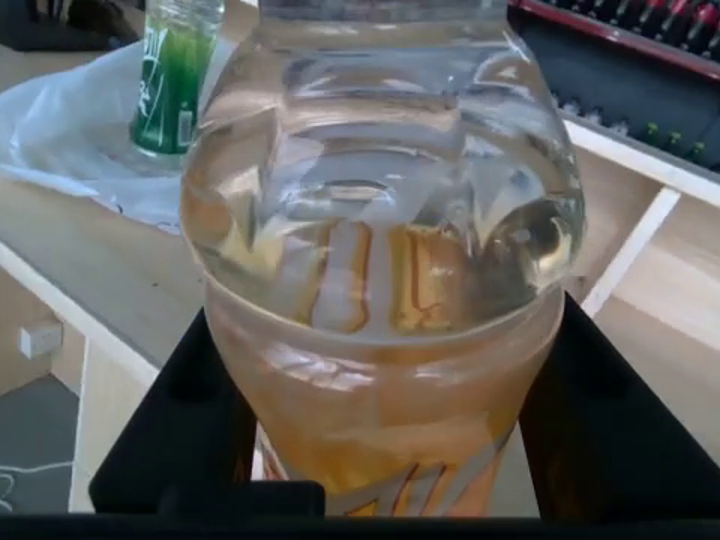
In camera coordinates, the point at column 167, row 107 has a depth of 482 millimetres.
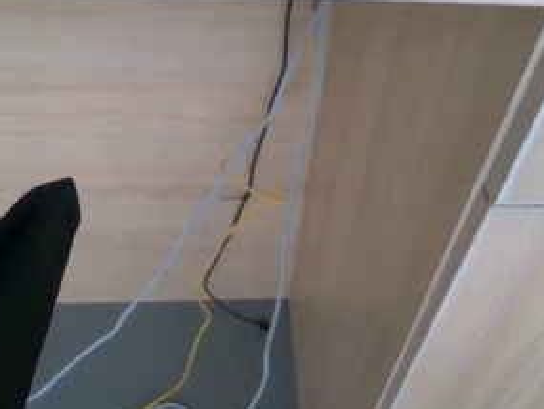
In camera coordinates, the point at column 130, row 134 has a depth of 943 millimetres.
